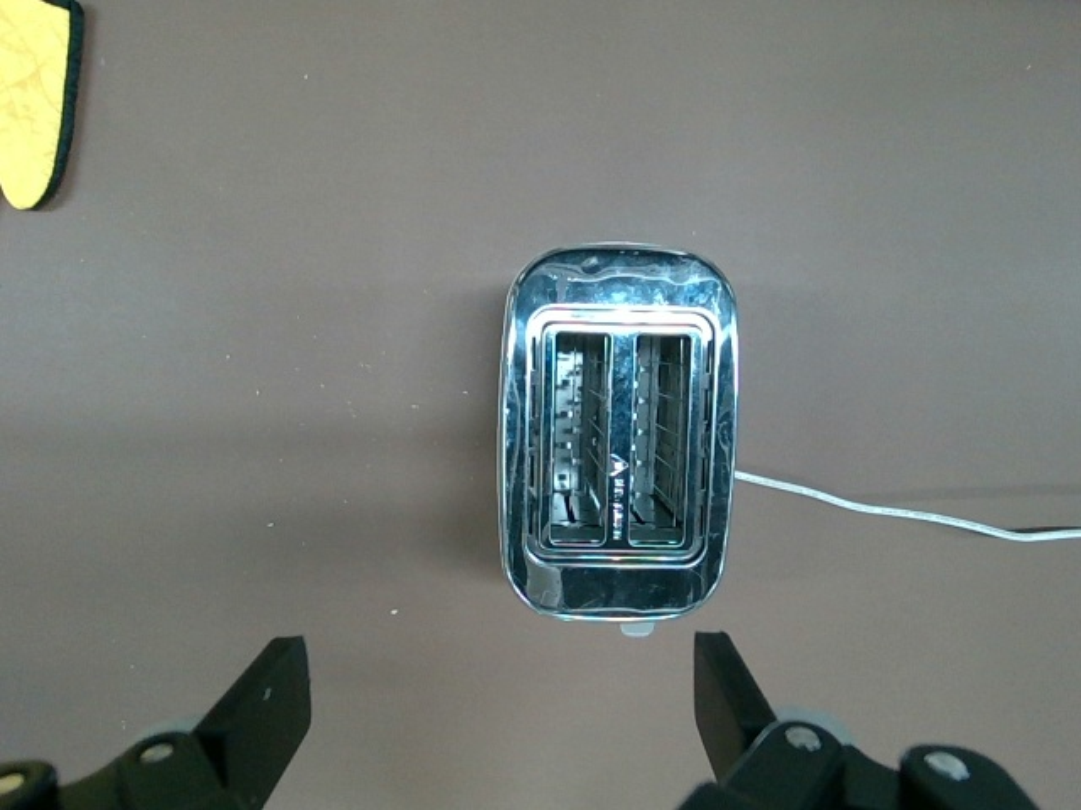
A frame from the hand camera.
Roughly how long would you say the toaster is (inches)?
9.7 in
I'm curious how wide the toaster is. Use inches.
6.1 in
